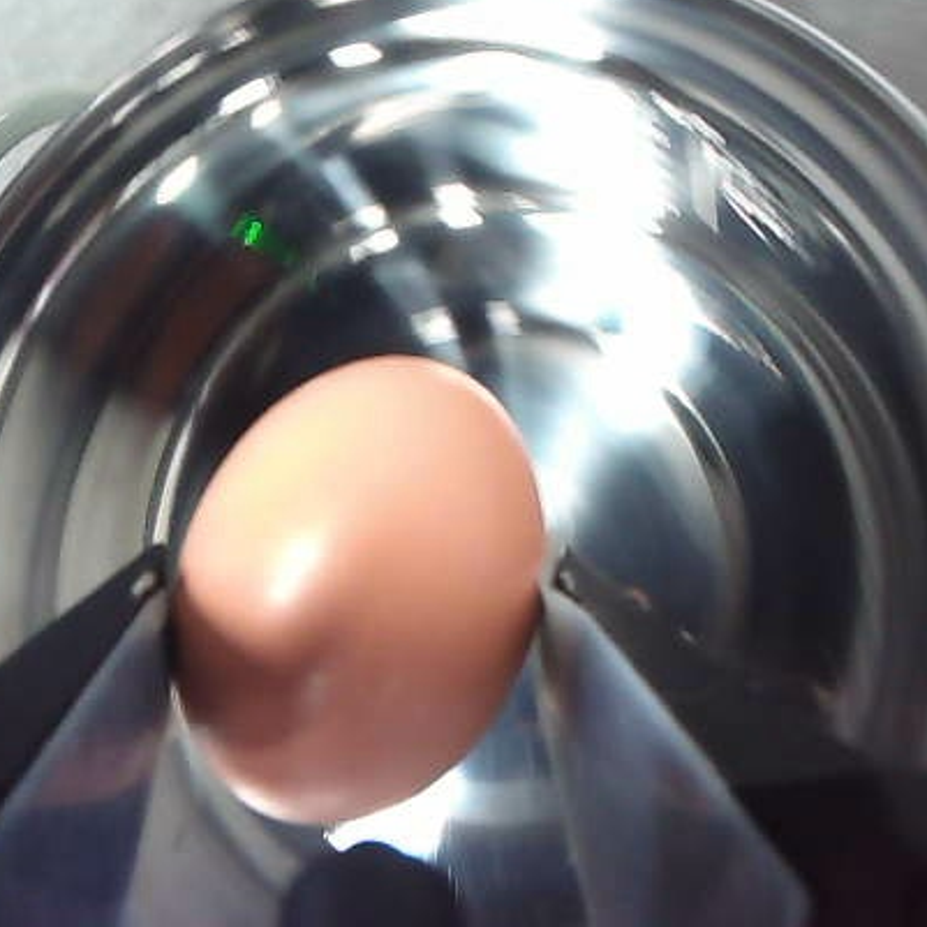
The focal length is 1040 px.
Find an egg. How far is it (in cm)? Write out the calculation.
Pixel: (361, 558)
Edge pixels: (359, 361), (359, 814)
Span in pixels = 814 − 361 = 453 px
Real span ≈ 5.1 cm
Depth = focal length × real span ÷ span in pixels = 1040 × 5.1 ÷ 453 = 11.7 cm
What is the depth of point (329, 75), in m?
0.24
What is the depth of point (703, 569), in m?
0.27
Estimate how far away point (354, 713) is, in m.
0.11
